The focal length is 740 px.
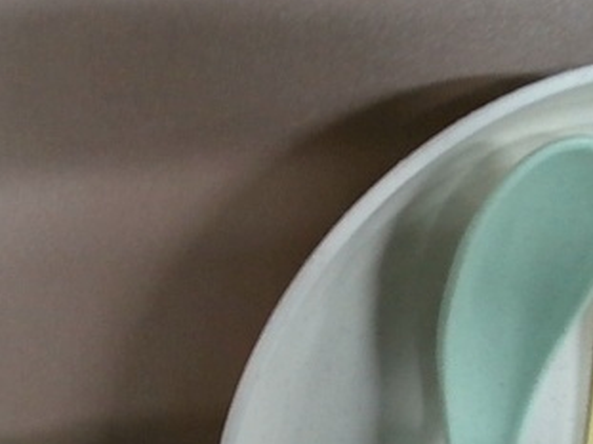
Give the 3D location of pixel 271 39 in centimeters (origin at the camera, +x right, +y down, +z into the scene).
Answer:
(-0.5, -3.7, 15.2)

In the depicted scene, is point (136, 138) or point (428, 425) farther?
point (428, 425)

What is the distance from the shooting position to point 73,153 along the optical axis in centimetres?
14.6

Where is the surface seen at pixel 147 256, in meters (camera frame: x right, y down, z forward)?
(-0.031, 0.007, 0.154)

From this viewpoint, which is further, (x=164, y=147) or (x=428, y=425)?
(x=428, y=425)

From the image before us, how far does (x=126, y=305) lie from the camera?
15.5cm

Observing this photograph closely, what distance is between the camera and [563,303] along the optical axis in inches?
6.26

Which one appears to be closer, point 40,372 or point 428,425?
point 40,372

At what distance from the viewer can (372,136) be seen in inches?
6.40

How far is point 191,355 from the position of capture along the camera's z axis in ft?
0.53

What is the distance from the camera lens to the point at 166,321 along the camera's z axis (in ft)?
0.52

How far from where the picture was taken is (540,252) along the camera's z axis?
154 mm

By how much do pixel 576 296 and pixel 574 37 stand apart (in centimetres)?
5.8

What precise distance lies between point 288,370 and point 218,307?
21 millimetres

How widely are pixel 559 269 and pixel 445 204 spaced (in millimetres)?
27

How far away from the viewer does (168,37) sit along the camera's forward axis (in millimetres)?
147

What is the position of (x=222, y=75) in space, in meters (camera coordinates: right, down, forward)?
(-0.015, -0.029, 0.151)

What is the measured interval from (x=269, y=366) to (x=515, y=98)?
0.07m

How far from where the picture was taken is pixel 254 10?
15.0cm

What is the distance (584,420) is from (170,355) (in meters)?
0.10

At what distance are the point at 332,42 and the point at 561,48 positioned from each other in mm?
53
